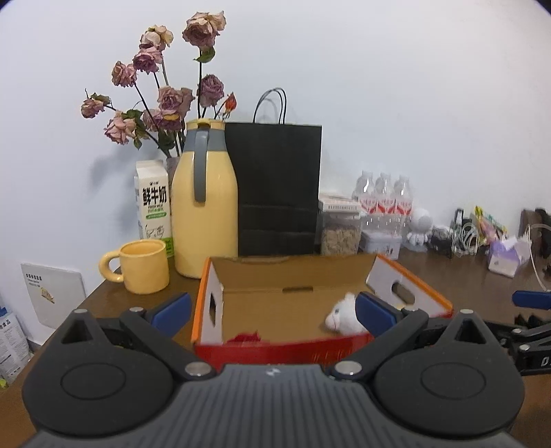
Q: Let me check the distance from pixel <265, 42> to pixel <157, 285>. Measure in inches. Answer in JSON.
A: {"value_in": 27.1}
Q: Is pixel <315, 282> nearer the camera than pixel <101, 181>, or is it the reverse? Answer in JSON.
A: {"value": "pixel <315, 282>"}
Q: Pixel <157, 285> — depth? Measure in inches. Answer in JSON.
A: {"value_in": 17.0}
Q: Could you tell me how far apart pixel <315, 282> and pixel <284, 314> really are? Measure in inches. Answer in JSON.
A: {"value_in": 4.3}
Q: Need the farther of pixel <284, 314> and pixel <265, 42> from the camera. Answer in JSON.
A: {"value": "pixel <265, 42>"}
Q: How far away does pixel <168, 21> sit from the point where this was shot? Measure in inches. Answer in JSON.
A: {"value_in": 21.4}
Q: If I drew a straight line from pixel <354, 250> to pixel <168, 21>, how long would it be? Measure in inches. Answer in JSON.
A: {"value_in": 34.5}
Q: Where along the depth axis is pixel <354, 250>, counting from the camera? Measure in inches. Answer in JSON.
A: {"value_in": 25.0}
